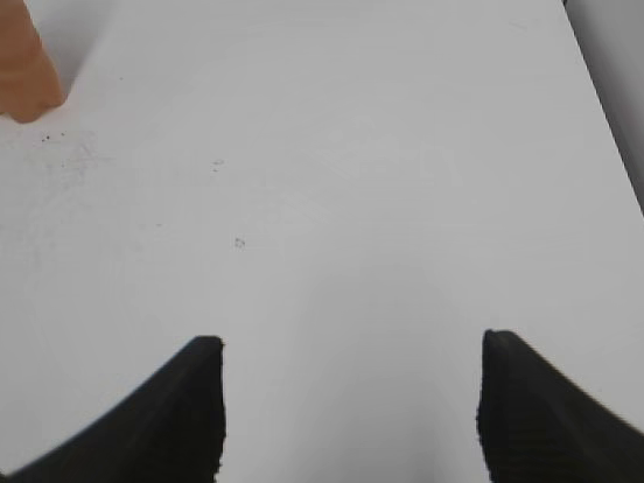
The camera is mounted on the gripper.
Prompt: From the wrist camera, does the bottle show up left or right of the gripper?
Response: left

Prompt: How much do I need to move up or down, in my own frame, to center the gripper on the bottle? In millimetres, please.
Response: up by 10

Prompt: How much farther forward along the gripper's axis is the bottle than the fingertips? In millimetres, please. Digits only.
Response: 370

